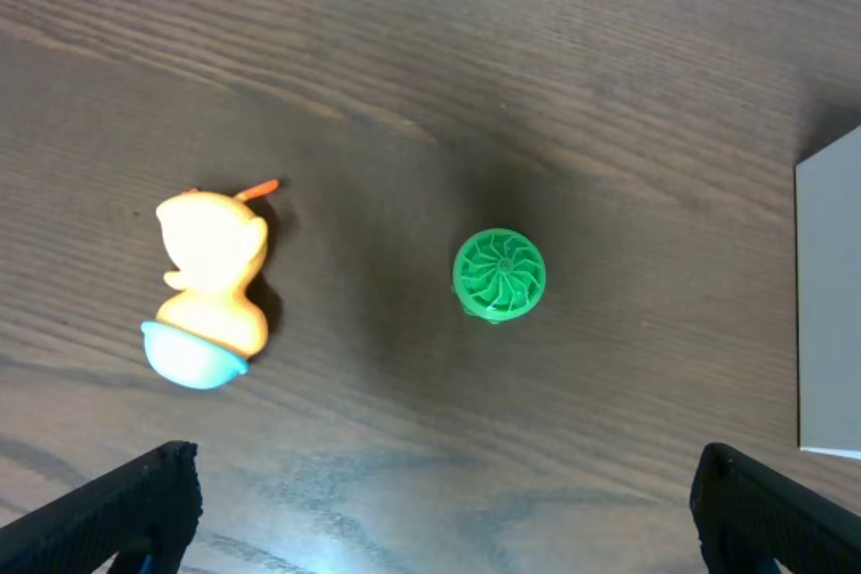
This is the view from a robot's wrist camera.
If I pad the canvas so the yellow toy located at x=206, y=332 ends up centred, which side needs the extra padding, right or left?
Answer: left
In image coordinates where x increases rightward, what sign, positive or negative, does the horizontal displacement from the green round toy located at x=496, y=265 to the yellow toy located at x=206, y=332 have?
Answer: negative
